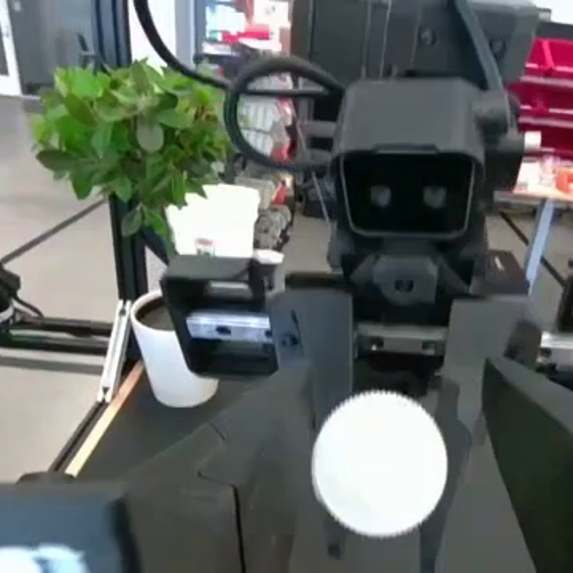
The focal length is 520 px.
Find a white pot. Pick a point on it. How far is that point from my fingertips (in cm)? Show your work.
Where the fingertips would meet: at (397, 377), depth ~ 10.9 cm
White pot: at (180, 389), depth ~ 71.4 cm
Forward = object depth - fingertip depth = 71.4 - 10.9 = 60.5 cm
Right of the fingertips ~ -24.2 cm
Down from the fingertips ~ 12.0 cm
Total distance = sqrt(forward**2 + right**2 + down**2) = sqrt(60.5**2 + (-24.2)**2 + 12.0**2) = 66.3 cm
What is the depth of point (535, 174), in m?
2.653
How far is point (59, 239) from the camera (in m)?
3.199
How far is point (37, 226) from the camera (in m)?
3.302
